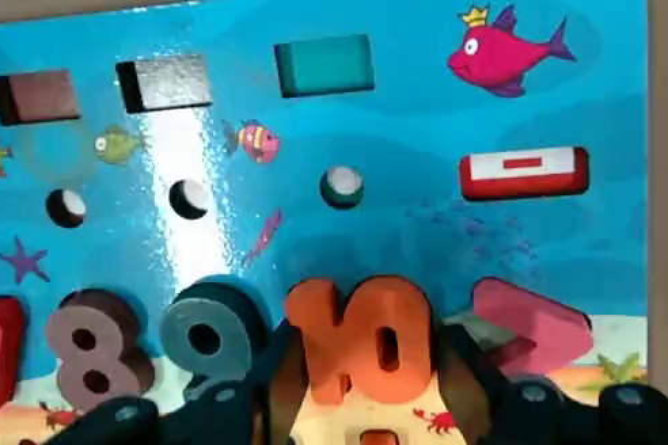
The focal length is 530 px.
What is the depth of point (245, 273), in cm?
15.7
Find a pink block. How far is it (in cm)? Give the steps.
Pixel: (554, 335)
Endpoints: (478, 317), (578, 356)
Span in the image = sqrt((578 - 478)**2 + (356 - 317)**2) = 107 px
Physical span ~ 3.0 cm
Depth = focal length * physical span / span in the image = 530 * 3.0 / 107 = 14.9 cm
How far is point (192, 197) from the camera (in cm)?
15.5
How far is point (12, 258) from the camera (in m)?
0.162
